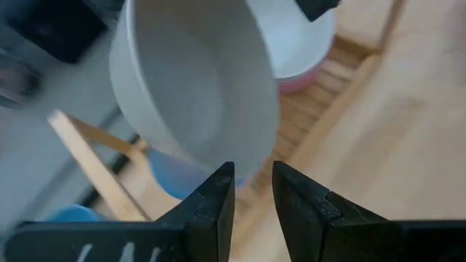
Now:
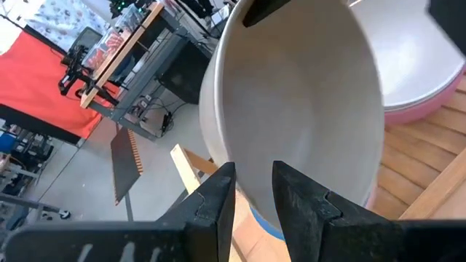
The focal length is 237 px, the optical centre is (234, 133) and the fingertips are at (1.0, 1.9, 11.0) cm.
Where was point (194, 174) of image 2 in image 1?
[86, 144]
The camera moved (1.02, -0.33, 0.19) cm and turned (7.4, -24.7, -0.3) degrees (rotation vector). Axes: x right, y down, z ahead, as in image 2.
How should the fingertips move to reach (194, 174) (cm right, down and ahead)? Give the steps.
In image 1: (86, 144)
Lens distortion: small
Without the rotation = (86, 144) rotated by (-7.4, 24.7, 0.3) degrees = (203, 171)
Shift in x = 203 - 194 = 9 px, too small to triangulate
Depth by eye ≈ 30.0 cm
Right of the camera = (x - centre x) × depth / focal length = (194 - 234) × 30.0 / 237 = -5.1 cm
Down from the camera = (y - centre y) × depth / focal length = (174 - 133) × 30.0 / 237 = 5.2 cm
From the fingertips = (right, down, depth) - fingertips = (-5.1, 5.2, 30.0) - (1.0, 1.9, 11.0) = (-6.1, 3.3, 19.0) cm
Would the fingertips close on that exact spot? no
